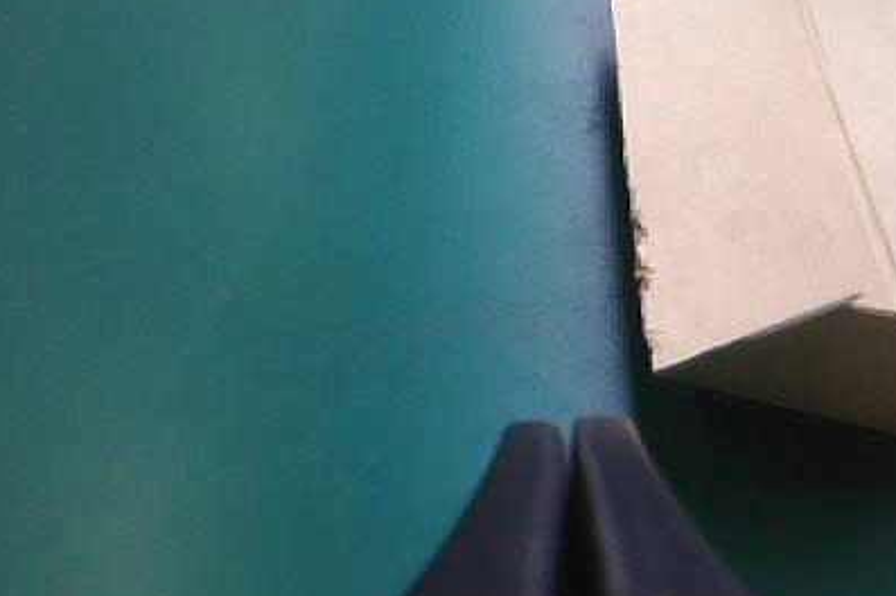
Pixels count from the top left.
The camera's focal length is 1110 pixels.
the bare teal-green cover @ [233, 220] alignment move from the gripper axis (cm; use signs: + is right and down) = -11.9, 7.8
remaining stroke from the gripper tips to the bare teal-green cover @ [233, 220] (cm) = 28.3
